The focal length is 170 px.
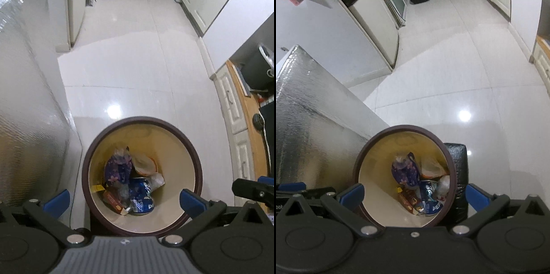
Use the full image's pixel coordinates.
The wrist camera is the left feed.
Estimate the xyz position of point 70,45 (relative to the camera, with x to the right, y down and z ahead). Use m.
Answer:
(-0.432, -0.634, 0.939)

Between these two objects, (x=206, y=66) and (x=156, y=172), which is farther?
(x=206, y=66)

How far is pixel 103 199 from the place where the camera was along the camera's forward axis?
0.443m

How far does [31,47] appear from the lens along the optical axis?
0.181 meters

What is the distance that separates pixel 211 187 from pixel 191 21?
1635 millimetres

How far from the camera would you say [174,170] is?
425 millimetres

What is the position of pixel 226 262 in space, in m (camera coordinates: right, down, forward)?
(0.033, 0.042, 0.039)

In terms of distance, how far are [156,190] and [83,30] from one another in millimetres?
1239

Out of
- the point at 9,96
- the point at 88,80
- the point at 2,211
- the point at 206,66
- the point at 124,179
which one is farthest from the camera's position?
the point at 206,66

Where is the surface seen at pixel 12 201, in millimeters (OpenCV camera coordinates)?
(-151, 76, 149)

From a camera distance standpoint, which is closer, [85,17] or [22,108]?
[22,108]

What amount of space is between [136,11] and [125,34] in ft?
1.524

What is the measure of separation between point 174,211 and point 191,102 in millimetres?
856

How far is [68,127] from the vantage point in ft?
1.461

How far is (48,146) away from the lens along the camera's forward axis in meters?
0.292

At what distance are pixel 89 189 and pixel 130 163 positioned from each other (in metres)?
0.177

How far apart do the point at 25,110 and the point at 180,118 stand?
903mm

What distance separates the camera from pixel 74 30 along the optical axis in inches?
34.66

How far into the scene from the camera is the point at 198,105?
1062 millimetres

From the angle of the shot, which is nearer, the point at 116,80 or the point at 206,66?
the point at 116,80

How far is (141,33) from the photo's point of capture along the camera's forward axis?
1179 millimetres

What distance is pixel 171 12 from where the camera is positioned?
1.451 metres

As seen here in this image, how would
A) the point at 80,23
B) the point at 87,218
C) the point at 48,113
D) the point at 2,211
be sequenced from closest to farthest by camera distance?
the point at 2,211, the point at 48,113, the point at 87,218, the point at 80,23
